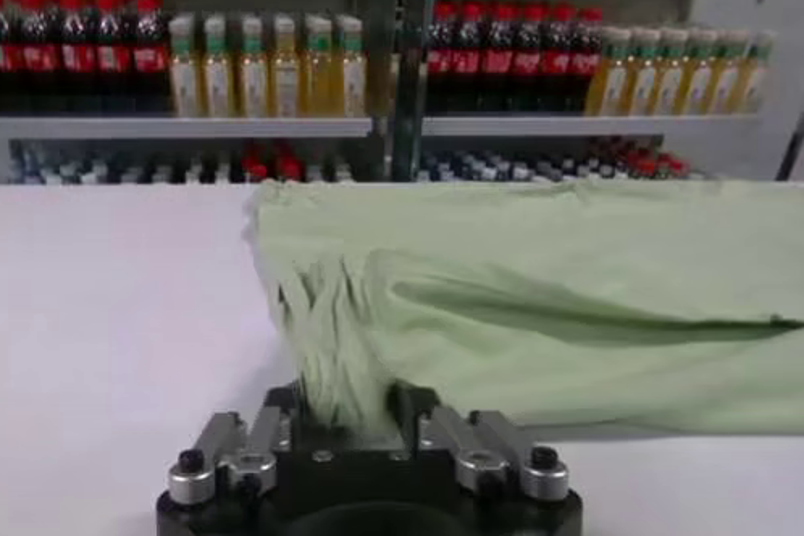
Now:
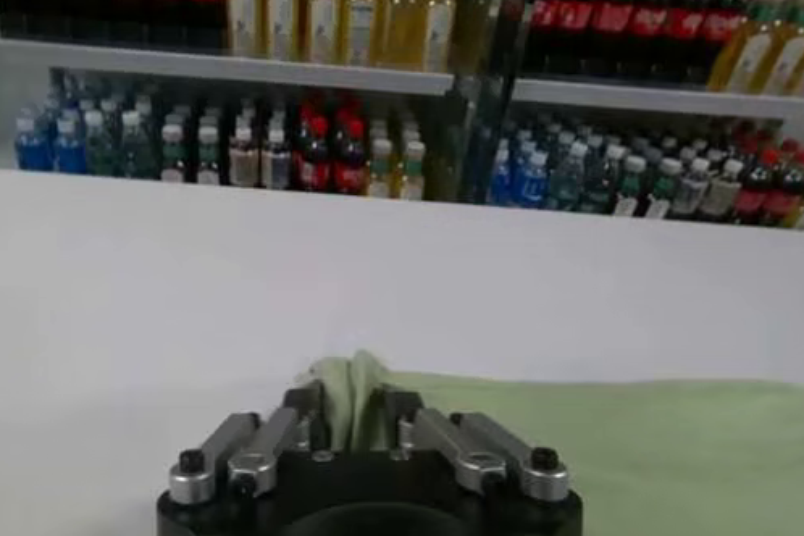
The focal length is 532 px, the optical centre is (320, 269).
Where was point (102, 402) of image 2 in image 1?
[85, 299]
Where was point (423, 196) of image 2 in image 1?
hidden
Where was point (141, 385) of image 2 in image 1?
[113, 289]
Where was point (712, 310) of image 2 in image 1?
[534, 225]
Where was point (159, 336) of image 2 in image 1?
[124, 265]
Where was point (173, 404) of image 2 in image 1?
[137, 296]
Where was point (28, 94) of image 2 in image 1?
out of view
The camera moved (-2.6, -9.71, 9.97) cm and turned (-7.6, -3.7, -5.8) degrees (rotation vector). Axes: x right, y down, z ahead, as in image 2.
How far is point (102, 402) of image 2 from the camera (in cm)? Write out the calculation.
In image 1: (85, 299)
Lens distortion: small
With the camera's turn undone = (85, 299) rotated by (7.6, 3.7, 5.8) degrees = (126, 207)
Shift in y = 207 - 402 = -195 px
Pixels from centre = 207 - 269 = -62 px
Depth = (focal length · move down - pixels from centre · move ahead) / shift = (532 · (-9.71) - (-62) · 9.97) / (-195) = (-5165.72 - (-618.14)) / (-195) = -4547.58 / (-195) = 23.3 cm
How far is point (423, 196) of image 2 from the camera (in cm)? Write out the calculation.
In image 1: hidden, so can't triangulate
Estimated depth ≈ 117.5 cm
